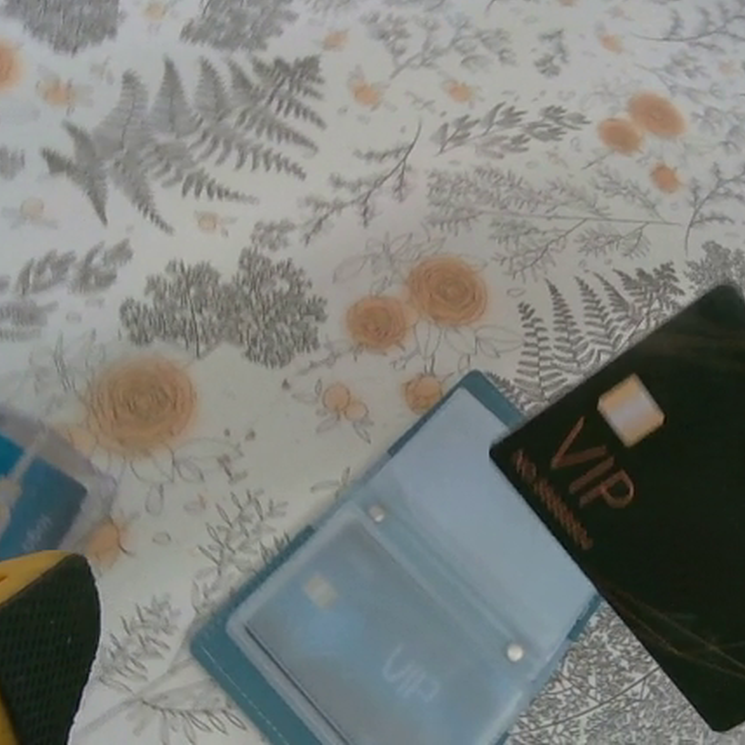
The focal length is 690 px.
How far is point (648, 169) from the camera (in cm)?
41.6
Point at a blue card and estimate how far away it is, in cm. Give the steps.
Position in the image: (416, 615)
Edges: (330, 509), (521, 711)
Size in the image = sqrt((521 - 330)^2 + (711 - 509)^2) = 278 px
Real size ≈ 10.1 cm
Distance = focal length * real size / size in the image = 690 * 10.1 / 278 = 25.1 cm
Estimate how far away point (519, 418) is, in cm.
30.2
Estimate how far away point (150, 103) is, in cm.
34.0
